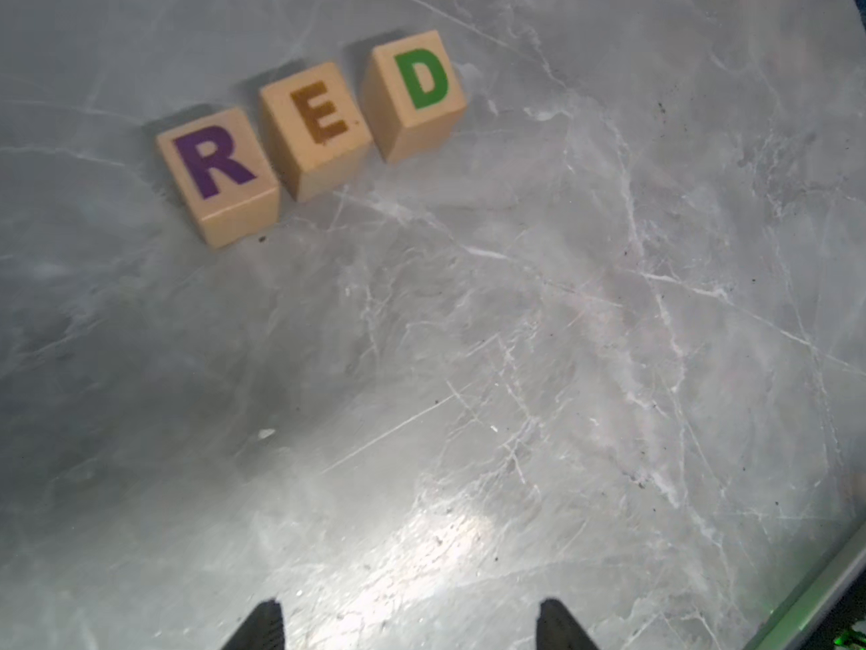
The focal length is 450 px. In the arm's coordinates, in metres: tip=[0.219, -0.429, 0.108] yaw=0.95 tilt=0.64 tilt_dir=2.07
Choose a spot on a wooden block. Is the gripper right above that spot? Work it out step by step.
Wooden block: pixel (312, 121)
Going straight down, the gripper lands at: (347, 523)
Error right in the image: about -0.020 m
Error up in the image: about 0.138 m
Image right, in the arm's axes = (cos(yaw), sin(yaw)) = (cos(0.95), sin(0.95)) = (0.582, 0.813)
Image up, in the arm's axes = (-sin(yaw), cos(yaw)) = (-0.813, 0.582)
Move = error right * image right + error up * image up = -0.020 * (0.582, 0.813) + 0.138 * (-0.813, 0.582) = (-0.124, 0.064) m
Goal = tip + move = (0.219, -0.429) + (-0.124, 0.064) = (0.095, -0.365) m
Distance to move = sqrt((-0.124)^2 + 0.064^2) = 0.140 m
Lined up (within 0.02 m)? 0.140 >= 0.02, so no
